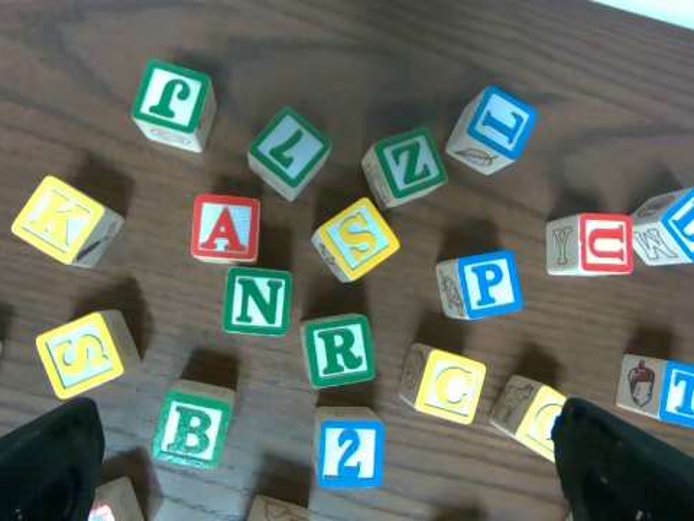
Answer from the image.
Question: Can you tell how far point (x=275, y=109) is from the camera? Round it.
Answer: ~0.25 metres

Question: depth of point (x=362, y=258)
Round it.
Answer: ~0.22 metres

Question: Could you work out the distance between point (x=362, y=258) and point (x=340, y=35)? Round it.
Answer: ~0.13 metres

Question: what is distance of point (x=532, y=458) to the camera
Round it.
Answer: ~0.26 metres

